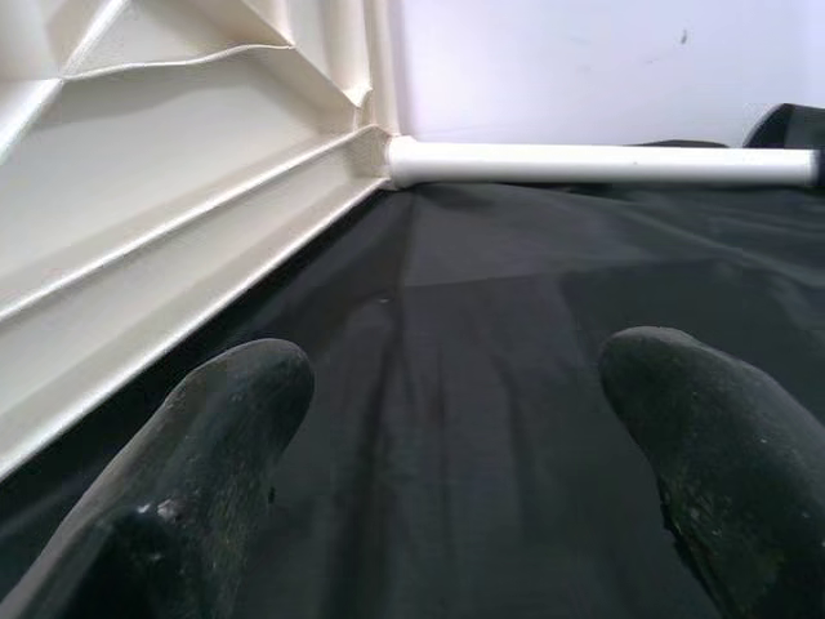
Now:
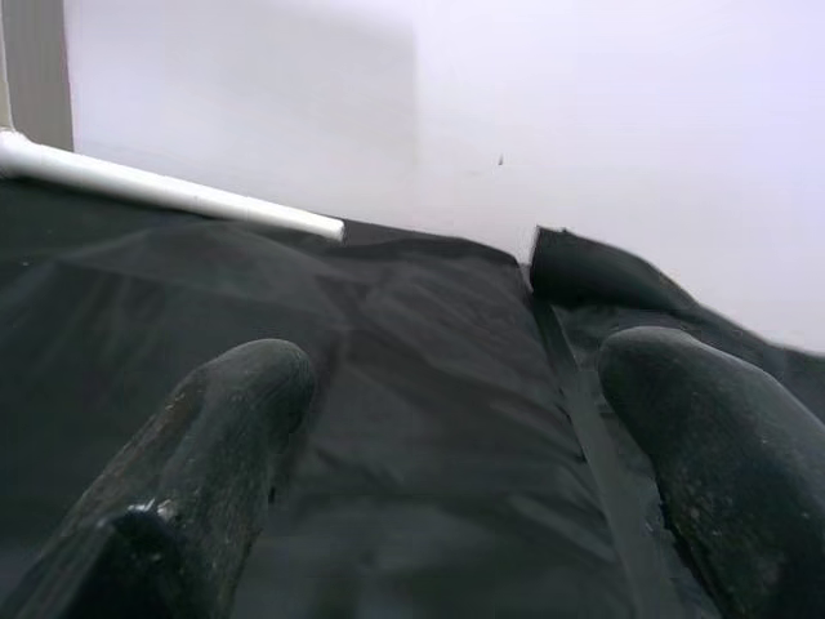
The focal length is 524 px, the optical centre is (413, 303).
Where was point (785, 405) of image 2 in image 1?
on the gripper
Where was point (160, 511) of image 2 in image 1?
on the gripper
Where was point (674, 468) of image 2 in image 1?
on the gripper
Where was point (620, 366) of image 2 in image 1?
on the gripper
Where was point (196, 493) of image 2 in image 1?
on the gripper
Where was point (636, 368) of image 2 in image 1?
on the gripper
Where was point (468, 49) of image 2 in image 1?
out of view
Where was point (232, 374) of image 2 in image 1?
on the gripper
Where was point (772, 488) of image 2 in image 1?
on the gripper
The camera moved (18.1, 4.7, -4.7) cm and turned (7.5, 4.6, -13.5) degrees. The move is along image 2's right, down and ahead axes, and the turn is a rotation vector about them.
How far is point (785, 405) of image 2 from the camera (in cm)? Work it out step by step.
Same point in image 1: it moves with the camera, so can't triangulate
Depth by eye ≈ 6.6 cm
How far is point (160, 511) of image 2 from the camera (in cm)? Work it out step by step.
Same point in image 1: it moves with the camera, so can't triangulate
Depth by eye ≈ 5.7 cm
